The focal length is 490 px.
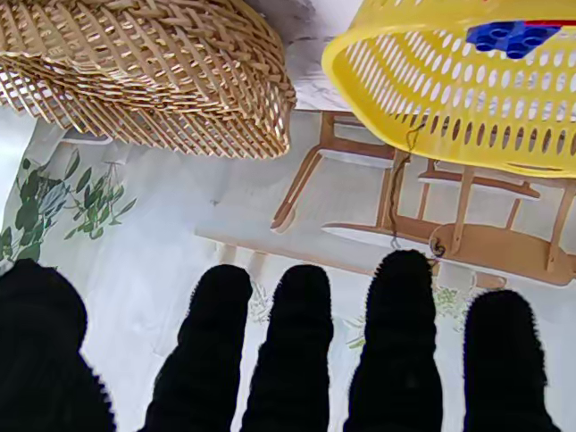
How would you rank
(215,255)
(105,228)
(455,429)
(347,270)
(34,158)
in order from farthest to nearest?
(34,158), (105,228), (215,255), (347,270), (455,429)

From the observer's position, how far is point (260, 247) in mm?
785

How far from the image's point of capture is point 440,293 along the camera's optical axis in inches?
26.06

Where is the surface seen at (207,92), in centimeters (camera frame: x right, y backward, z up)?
(-4.6, -28.0, 7.0)

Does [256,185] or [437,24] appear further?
[256,185]

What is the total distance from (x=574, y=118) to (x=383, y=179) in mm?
465

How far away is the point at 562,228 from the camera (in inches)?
25.74

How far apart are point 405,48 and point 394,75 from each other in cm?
1.4

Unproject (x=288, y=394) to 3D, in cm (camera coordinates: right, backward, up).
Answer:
(0.0, -11.1, -4.1)

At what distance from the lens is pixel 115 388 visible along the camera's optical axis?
81.7cm

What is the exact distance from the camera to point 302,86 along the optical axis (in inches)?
17.35

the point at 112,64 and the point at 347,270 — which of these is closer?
the point at 112,64

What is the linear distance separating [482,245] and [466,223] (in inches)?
1.42

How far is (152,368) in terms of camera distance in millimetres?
797

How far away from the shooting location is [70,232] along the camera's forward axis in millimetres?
974

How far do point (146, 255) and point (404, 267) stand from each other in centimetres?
79.3

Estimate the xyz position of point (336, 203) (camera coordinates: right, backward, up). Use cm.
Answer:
(7.3, -75.6, 1.7)

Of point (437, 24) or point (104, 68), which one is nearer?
point (437, 24)

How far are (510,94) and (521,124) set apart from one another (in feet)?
0.059

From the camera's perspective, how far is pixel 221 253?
807mm

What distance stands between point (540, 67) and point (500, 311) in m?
0.206

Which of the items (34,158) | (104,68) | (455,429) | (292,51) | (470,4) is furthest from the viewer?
(34,158)

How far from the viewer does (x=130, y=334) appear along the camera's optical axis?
83.2 centimetres
